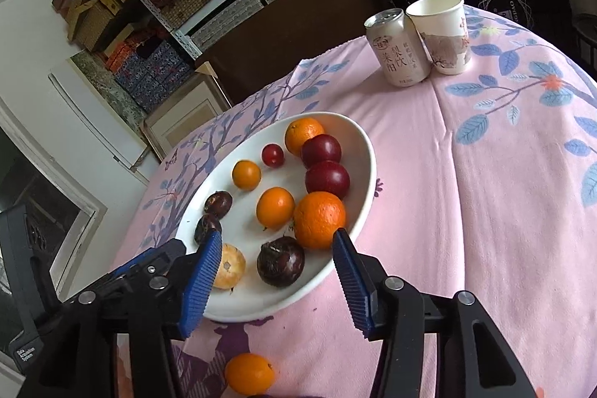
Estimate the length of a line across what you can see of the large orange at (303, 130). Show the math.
Real size ~ 4.5 cm
Edges: (287, 148), (315, 119)
Size in pixels = sqrt((315 - 287)**2 + (148 - 119)**2) = 40 px
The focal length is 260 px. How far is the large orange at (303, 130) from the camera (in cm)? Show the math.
Distance from the camera = focal length * real size / size in pixels = 260 * 4.5 / 40 = 29.2 cm
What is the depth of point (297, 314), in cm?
18.1
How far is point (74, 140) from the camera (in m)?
1.089
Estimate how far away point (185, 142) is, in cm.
66.1
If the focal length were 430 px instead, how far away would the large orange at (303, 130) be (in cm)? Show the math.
Distance from the camera = focal length * real size / size in pixels = 430 * 4.5 / 40 = 48.4 cm
